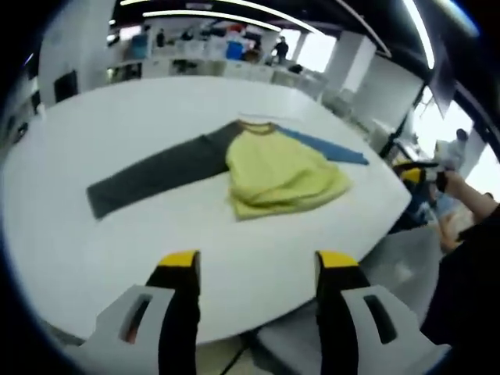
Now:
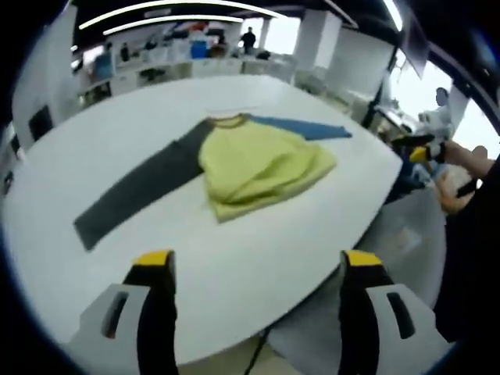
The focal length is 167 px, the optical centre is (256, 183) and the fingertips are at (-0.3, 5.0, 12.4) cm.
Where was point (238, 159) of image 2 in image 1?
[263, 166]
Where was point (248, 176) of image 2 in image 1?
[270, 184]
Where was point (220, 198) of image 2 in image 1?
[243, 199]
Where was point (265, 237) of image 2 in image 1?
[277, 242]
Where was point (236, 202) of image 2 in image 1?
[256, 205]
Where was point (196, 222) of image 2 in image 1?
[215, 216]
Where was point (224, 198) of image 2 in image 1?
[247, 199]
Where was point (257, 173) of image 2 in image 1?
[279, 182]
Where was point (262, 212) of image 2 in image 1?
[278, 219]
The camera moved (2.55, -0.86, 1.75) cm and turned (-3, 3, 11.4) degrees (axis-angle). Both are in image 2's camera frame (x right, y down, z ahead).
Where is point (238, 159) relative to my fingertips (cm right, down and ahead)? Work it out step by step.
Match in image 1: (263, 166)
Lens distortion: small
With the camera's turn undone = (263, 166) rotated by (3, -3, -11.4) degrees = (250, 157)
Disparity in x = 250 - 238 = 12 px
Pixels from centre = 250 - 256 = -6 px
Depth = (focal length * move right - pixels from centre * move ahead) / disparity = (167 * 2.55 - (-6) * 1.75) / 12 = (425.85 - (-10.5)) / 12 = 436.35 / 12 = 36.4 cm
Right of the camera = (x - centre x) * depth / focal length = (238 - 256) * 36.4 / 167 = -3.9 cm
Down from the camera = (y - centre y) * depth / focal length = (159 - 183) * 36.4 / 167 = -5.2 cm
Offset = (right, down, depth) - fingertips = (-3.9, -5.2, 36.4) - (-0.3, 5.0, 12.4) = (-3.6, -10.2, 24.0) cm
Between the fingers? no
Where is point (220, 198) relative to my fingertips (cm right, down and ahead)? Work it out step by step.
Match in image 1: (243, 199)
Lens distortion: small
With the camera's turn undone = (243, 199) rotated by (3, -3, -11.4) degrees = (237, 193)
Disparity in x = 237 - 220 = 17 px
Pixels from centre = 237 - 256 = -19 px
Depth = (focal length * move right - pixels from centre * move ahead) / disparity = (167 * 2.55 - (-19) * 1.75) / 17 = (425.85 - (-33.25)) / 17 = 459.1 / 17 = 27.0 cm
Right of the camera ~ -6.0 cm
Down from the camera ~ 2.6 cm
Offset = (right, down, depth) - fingertips = (-6.0, 2.6, 27.0) - (-0.3, 5.0, 12.4) = (-5.7, -2.4, 14.6) cm
Between the fingers? no
